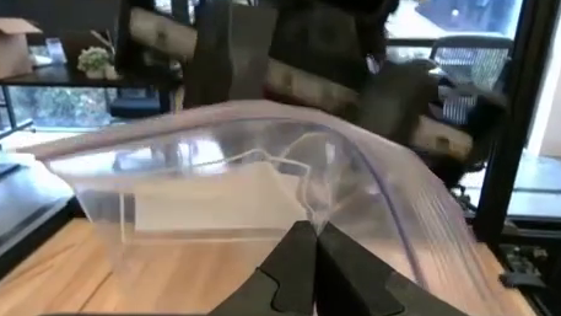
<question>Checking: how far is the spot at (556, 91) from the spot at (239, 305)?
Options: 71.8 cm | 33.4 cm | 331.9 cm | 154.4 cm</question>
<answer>331.9 cm</answer>
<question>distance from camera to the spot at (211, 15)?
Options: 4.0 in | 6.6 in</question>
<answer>6.6 in</answer>
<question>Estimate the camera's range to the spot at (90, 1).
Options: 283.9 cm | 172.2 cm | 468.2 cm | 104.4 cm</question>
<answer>283.9 cm</answer>
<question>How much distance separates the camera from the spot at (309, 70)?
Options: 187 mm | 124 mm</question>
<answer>187 mm</answer>
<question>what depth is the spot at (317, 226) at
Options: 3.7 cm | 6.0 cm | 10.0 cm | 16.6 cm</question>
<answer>10.0 cm</answer>
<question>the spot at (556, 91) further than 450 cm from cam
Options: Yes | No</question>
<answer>No</answer>
